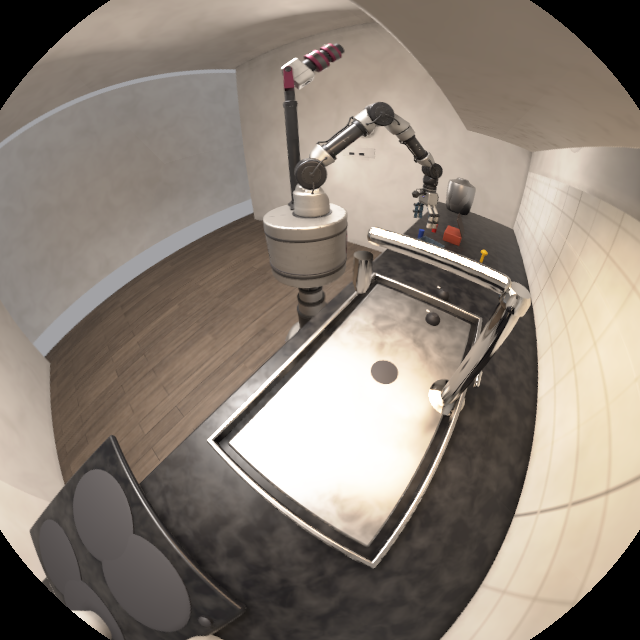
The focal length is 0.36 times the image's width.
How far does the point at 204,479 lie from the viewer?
361mm

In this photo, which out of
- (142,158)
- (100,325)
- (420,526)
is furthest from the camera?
(142,158)

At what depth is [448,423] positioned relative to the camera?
0.42 meters

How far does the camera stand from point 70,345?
72.37 inches

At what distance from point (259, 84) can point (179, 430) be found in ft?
14.05

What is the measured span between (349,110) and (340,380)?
284.2 cm

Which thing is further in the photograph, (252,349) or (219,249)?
(219,249)

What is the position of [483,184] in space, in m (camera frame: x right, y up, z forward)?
(1.592, 1.319, 1.573)

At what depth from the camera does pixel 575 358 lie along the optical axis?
0.29 meters

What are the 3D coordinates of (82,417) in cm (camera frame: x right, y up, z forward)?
(-225.8, -92.7, 120.4)

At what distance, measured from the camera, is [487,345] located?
1.031 feet

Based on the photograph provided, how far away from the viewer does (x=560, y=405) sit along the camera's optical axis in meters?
0.29

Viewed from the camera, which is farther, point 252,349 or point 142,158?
point 142,158

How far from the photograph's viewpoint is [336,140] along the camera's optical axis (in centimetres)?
64.2

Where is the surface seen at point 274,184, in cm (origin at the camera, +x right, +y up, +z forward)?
(-72.6, 216.1, 319.7)

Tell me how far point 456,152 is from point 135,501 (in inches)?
115.90

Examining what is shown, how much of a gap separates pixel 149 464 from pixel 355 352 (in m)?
1.65

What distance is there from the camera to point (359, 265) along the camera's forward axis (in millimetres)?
400

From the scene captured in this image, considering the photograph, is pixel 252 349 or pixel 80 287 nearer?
pixel 252 349

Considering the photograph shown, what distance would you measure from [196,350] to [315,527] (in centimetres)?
185.0

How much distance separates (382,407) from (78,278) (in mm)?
5179

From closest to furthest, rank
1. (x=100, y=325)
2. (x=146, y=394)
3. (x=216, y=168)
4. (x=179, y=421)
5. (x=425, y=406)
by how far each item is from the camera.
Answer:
(x=425, y=406) < (x=179, y=421) < (x=146, y=394) < (x=100, y=325) < (x=216, y=168)

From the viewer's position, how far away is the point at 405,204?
226.4 cm
